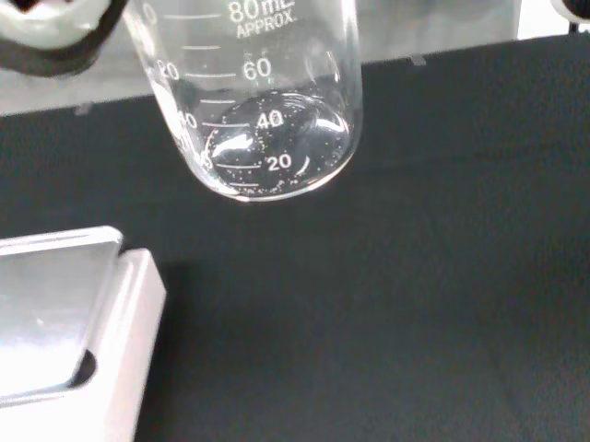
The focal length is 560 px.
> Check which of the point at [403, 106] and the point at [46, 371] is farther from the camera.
the point at [403, 106]
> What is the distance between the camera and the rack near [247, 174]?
I can't tell, because I don't see any rack.
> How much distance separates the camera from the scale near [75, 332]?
36.9 cm
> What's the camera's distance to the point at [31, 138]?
80.5 cm
